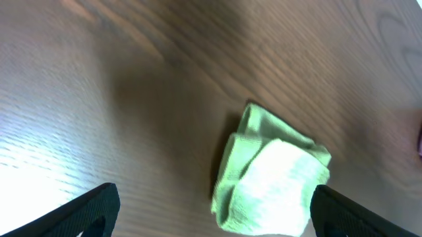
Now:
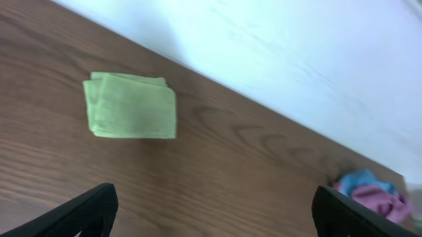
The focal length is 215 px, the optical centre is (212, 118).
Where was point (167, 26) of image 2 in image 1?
out of view
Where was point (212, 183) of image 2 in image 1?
[305, 53]
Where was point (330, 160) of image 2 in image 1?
out of view
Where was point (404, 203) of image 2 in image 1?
out of view
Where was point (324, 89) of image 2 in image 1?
out of view
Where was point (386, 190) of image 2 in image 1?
out of view
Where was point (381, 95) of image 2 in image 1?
out of view
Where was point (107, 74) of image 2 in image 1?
out of view
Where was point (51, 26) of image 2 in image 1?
out of view
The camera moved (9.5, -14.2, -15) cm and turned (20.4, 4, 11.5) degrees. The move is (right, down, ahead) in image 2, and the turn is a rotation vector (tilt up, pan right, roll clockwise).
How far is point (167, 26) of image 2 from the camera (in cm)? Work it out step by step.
In image 1: out of view, so can't triangulate
Depth ≈ 45.9 cm
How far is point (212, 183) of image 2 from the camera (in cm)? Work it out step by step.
In image 1: (305, 53)
Lens distortion: small
With the camera's turn undone = (305, 53) rotated by (-20.4, -4, -11.5) degrees = (277, 117)
Shift in y = 117 - 183 = -66 px
Pixels from centre = 117 - 118 = -1 px
Depth = (focal length · move down - pixels from centre · move ahead) / shift = (215 · (-14.2) - (-1) · (-15)) / (-66) = (-3053 - 15) / (-66) = -3068 / (-66) = 46.5 cm
